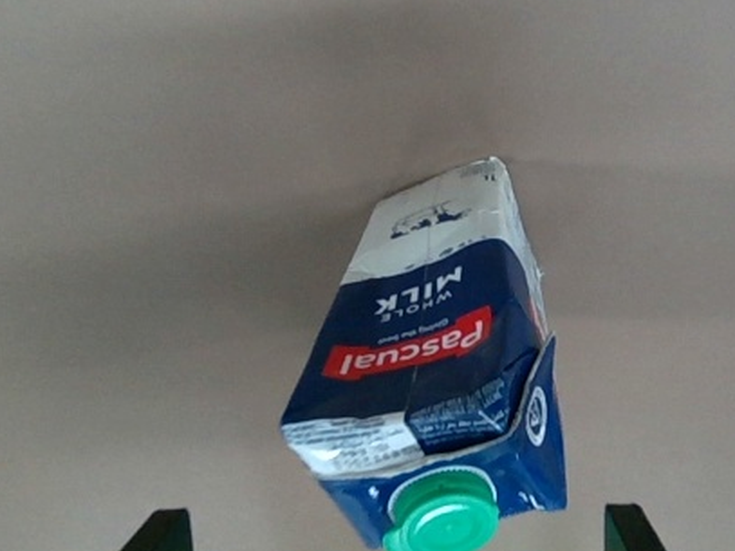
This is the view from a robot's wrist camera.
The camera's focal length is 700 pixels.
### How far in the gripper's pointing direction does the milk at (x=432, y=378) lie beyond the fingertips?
1.9 inches from the fingertips.

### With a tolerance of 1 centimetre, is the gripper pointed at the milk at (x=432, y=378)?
No.

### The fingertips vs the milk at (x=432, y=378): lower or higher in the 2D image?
In the 2D image, the fingertips appear lower than the milk at (x=432, y=378).

